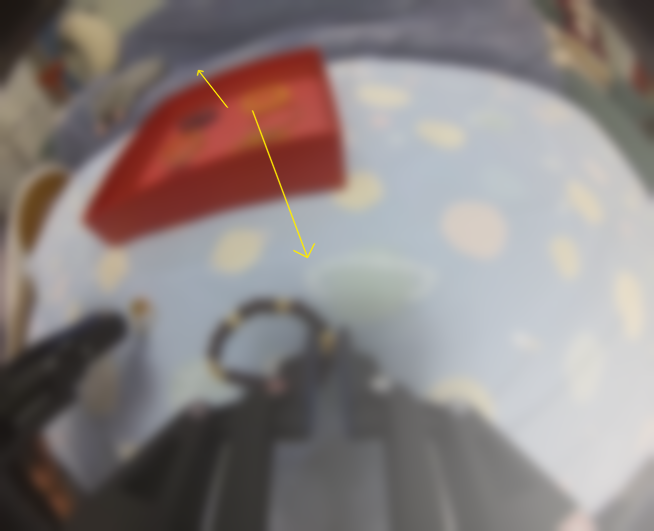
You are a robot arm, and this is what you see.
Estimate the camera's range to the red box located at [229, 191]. around 15.6cm
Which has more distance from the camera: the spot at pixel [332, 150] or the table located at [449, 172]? the table located at [449, 172]
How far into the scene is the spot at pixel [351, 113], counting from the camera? around 21.0cm
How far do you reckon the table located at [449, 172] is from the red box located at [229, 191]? around 15.9cm
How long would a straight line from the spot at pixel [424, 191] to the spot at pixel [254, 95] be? around 26.6cm
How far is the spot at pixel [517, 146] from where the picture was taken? around 17.0cm
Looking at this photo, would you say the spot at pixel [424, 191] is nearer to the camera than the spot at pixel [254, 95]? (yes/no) yes
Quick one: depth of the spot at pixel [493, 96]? around 21.6cm
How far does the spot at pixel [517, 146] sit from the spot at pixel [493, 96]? around 12.3cm
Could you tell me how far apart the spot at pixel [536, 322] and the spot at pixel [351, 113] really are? around 23.3cm
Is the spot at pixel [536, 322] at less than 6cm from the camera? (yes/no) no
